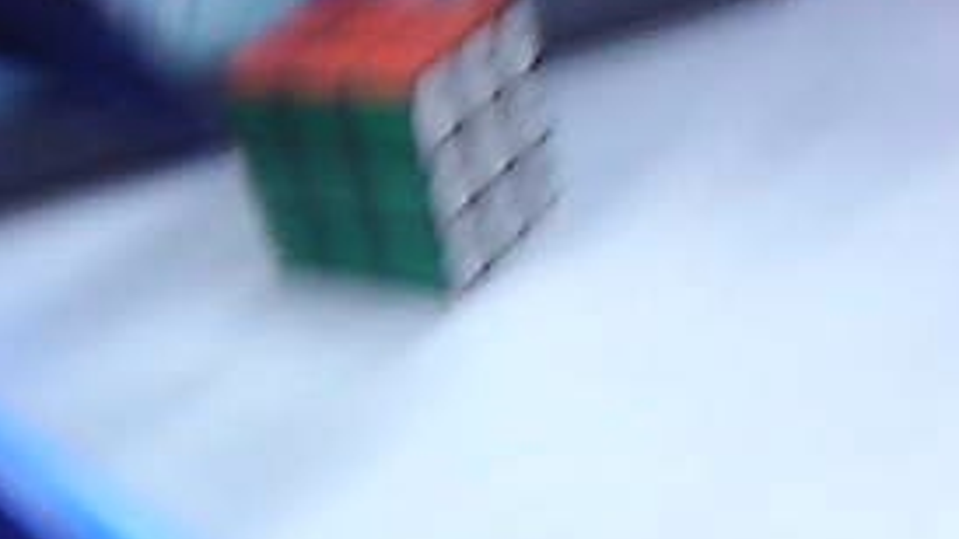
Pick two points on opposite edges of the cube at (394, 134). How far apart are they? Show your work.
Physical size ≈ 7.7 cm
Opposite edges: (243, 134), (547, 134)
Size in the image = 547 − 243 = 304 px
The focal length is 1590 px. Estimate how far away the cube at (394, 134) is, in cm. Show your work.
Depth = focal length × physical size / size in the image = 1590 × 7.7 / 304 = 40.3 cm
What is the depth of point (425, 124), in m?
0.370
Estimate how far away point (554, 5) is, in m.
0.496
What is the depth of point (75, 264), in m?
0.444
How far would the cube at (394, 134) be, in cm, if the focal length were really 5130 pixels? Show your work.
Depth = focal length × physical size / size in the image = 5130 × 7.7 / 304 = 129.9 cm
